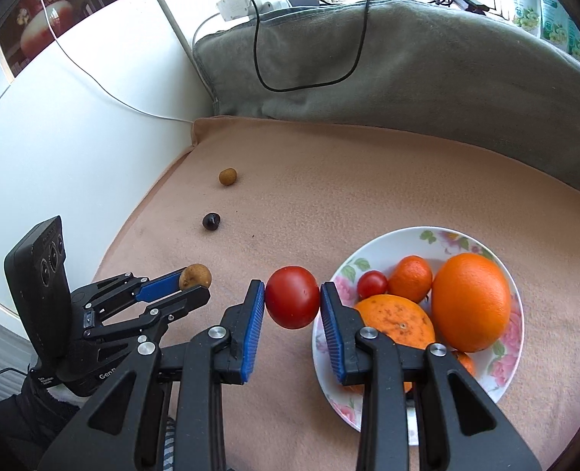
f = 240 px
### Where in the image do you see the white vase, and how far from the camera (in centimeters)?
not found

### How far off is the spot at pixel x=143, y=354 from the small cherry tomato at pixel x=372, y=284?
15.6 cm

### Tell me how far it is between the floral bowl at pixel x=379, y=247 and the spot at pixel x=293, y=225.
10.7 cm

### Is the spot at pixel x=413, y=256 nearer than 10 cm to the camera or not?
nope

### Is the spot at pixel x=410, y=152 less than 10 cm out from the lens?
nope

